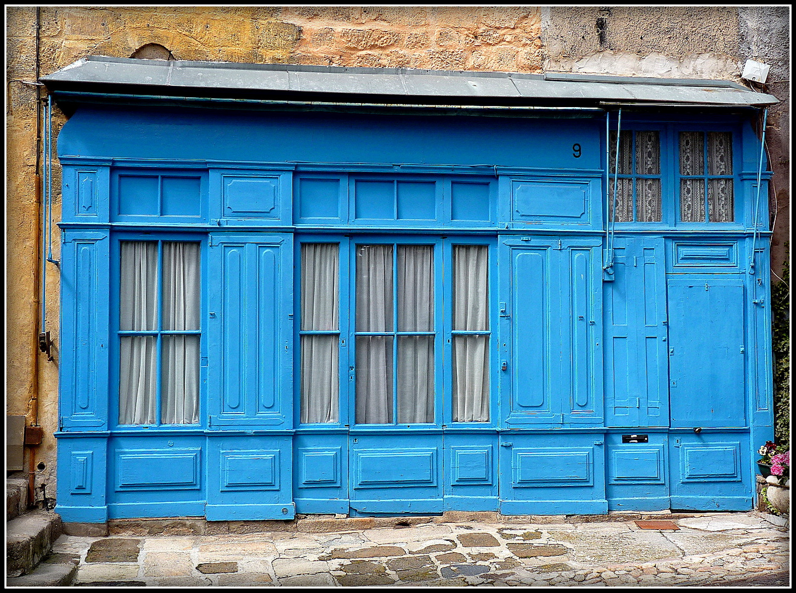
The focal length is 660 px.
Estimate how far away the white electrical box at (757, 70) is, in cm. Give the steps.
Endpoints: (743, 68), (768, 75)
Physical span ~ 26.1 cm
Span in the image = sqrt((768 - 743)**2 + (75 - 68)**2) = 26 px
Depth = focal length * physical span / span in the image = 660 * 26.1 / 26 = 662.5 cm
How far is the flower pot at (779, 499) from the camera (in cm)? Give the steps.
Endpoints: (779, 485), (779, 512)
Physical span ~ 24.0 cm
Span in the image = 512 - 485 = 27 px
Depth = focal length * physical span / span in the image = 660 * 24.0 / 27 = 586.7 cm
